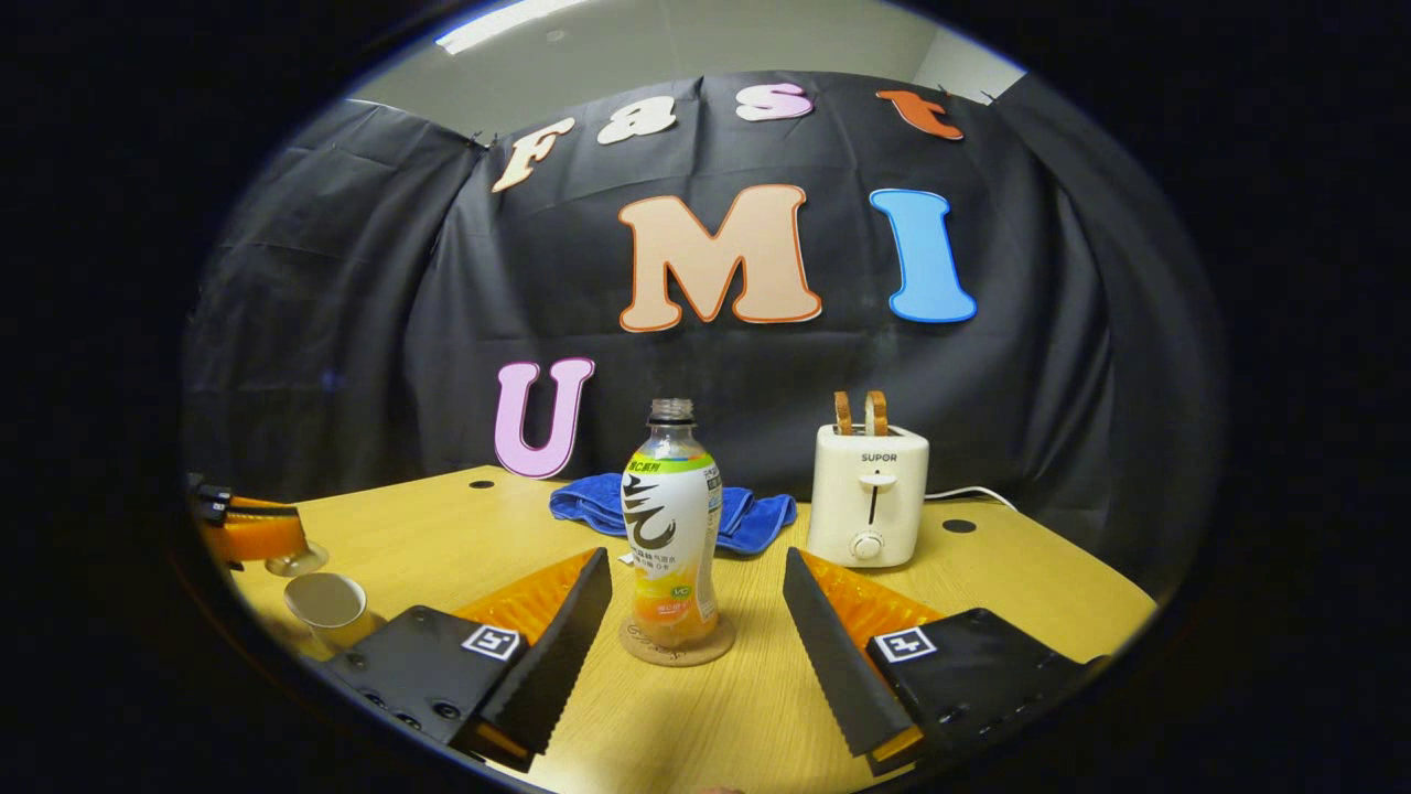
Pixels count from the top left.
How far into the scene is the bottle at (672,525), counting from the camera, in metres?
0.193

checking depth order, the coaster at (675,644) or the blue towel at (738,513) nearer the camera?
coaster

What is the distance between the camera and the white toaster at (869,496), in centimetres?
32.7

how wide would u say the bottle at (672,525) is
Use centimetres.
5.7

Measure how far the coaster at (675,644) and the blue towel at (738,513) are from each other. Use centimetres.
28.1

